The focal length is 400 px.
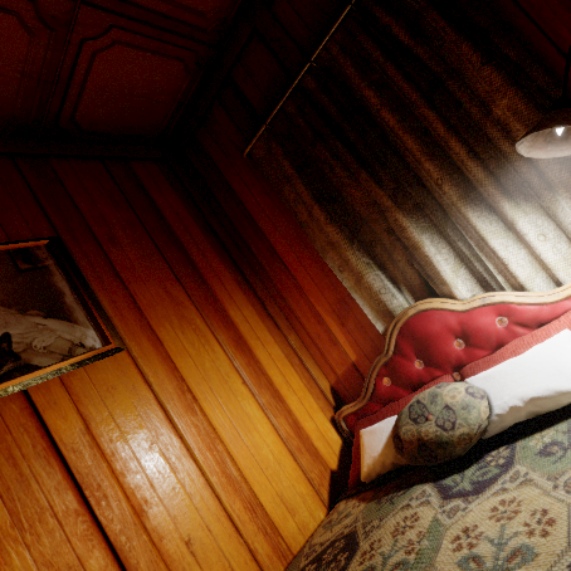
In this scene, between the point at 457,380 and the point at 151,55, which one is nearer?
the point at 457,380

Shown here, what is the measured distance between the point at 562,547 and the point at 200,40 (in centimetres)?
264

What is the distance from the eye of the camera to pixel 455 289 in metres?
1.75

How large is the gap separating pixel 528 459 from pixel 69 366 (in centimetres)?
170

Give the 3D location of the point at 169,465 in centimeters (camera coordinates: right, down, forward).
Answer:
(-48, 75, 167)

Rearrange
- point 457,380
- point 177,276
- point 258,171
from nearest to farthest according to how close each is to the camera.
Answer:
1. point 457,380
2. point 177,276
3. point 258,171

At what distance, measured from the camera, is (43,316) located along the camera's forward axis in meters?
1.72

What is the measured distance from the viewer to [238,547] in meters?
1.64

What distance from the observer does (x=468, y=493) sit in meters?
1.21

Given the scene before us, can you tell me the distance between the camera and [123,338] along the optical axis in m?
1.88

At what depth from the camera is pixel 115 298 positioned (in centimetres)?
197

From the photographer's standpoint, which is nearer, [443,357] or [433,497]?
[433,497]

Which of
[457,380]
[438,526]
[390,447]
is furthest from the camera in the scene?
[457,380]

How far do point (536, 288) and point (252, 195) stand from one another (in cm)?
166

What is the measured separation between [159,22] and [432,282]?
1843 millimetres

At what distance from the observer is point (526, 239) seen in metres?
1.59

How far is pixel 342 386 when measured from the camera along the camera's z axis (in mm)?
2455

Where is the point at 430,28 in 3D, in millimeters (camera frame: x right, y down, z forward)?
(589, -1032, 1617)

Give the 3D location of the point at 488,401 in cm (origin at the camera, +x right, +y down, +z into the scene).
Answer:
(74, 43, 141)

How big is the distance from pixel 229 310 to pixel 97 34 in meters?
1.47

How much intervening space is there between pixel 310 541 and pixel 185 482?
60cm

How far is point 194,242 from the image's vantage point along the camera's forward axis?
251cm

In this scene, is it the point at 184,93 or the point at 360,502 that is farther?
the point at 184,93
